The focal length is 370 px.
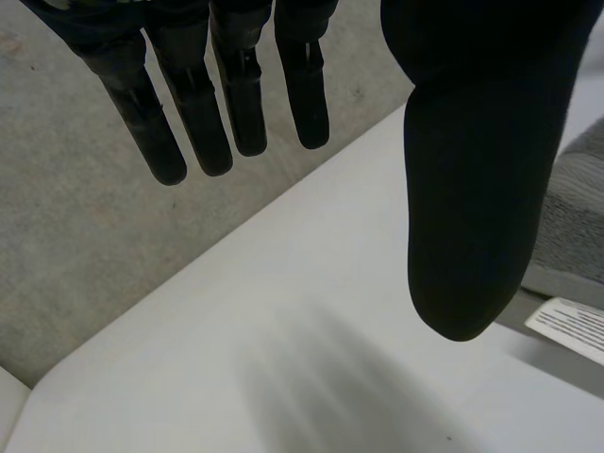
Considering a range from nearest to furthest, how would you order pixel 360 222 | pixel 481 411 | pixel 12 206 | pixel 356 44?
pixel 481 411, pixel 360 222, pixel 12 206, pixel 356 44

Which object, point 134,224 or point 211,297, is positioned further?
point 134,224

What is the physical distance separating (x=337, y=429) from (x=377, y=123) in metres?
0.66

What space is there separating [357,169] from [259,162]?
0.19m

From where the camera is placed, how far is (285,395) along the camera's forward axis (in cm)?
29.4

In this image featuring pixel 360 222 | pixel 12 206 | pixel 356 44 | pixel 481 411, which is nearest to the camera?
pixel 481 411

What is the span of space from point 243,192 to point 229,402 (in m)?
0.43

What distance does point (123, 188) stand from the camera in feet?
2.00

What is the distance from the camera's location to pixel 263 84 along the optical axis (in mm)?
670

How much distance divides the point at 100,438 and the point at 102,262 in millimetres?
317

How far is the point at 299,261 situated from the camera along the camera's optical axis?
46.4 cm

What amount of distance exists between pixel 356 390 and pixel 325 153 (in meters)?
0.55

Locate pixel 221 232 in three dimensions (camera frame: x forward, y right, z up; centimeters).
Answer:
(68.8, -15.1, -0.6)

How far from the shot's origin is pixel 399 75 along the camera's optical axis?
783mm

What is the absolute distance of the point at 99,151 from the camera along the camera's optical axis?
0.58m

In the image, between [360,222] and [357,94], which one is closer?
[360,222]

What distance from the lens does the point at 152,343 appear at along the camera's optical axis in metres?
0.48

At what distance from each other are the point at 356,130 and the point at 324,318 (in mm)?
512

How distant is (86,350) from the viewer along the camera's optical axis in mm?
590

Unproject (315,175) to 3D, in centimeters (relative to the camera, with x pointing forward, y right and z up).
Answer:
(71.3, 2.4, 10.5)

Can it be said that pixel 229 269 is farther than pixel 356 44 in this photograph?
No

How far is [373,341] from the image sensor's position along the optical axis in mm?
294

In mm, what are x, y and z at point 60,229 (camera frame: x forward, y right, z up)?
(584, -385, 0)
